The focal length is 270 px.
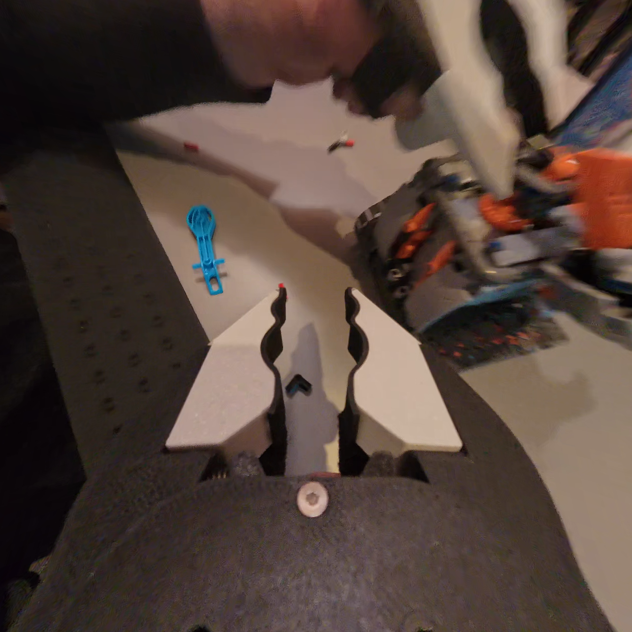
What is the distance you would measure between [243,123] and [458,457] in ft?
1.305

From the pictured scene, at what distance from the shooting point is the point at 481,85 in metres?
0.114

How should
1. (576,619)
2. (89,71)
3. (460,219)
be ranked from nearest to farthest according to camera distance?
(576,619) < (460,219) < (89,71)

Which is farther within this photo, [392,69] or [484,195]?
[484,195]

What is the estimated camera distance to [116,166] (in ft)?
0.892

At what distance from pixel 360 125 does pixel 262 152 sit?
13.5 cm

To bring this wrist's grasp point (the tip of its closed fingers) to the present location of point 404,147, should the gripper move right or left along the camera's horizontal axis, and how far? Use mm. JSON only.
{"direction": "right", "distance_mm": 54}

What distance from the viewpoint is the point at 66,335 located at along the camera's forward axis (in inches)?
7.69

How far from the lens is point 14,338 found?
0.200 metres

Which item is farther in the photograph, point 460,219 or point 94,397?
point 94,397

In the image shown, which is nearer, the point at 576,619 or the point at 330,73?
the point at 576,619

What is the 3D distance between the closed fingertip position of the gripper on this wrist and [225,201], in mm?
191

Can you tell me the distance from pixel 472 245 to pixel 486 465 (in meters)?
0.114

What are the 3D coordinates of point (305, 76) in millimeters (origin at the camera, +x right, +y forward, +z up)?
(-7, 179, 161)

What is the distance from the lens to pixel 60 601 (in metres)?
0.041

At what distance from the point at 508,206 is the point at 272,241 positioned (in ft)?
0.631

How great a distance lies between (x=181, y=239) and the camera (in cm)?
25.8

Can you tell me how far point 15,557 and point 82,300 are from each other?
0.255 meters

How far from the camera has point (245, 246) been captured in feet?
0.855

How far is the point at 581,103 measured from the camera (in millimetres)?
252

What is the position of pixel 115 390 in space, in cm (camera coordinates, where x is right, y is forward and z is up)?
(-13.9, 18.4, -5.2)

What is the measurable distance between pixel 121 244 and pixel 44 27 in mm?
154

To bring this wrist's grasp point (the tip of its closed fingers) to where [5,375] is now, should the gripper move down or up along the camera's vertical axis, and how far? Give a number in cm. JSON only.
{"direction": "down", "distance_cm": 5.7}

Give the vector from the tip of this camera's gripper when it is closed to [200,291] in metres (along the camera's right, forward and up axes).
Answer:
(-0.104, 0.086, 0.007)

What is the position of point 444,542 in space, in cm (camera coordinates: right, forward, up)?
(2.1, 4.4, -3.8)

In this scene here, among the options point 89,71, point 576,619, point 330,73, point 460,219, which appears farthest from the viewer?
point 89,71

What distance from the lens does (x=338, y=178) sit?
30.5 cm
